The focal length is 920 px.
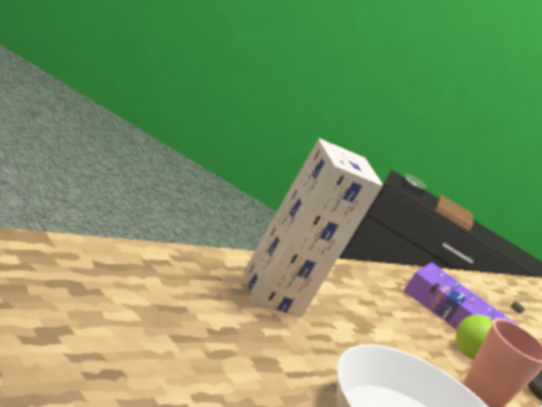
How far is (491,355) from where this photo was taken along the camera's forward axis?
1158 millimetres

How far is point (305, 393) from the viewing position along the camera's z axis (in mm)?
1005

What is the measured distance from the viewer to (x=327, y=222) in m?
1.098

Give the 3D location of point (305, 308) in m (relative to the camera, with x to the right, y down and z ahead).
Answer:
(0.043, 0.132, 1.153)

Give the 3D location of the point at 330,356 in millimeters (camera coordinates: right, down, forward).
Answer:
(71, 185, 1106)

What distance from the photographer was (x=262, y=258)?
115.3 centimetres

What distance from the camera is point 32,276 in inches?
37.65

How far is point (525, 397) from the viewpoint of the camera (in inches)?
50.34

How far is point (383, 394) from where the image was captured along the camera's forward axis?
107.8cm

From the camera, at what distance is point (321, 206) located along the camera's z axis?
3.562 feet

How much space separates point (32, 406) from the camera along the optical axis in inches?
30.90
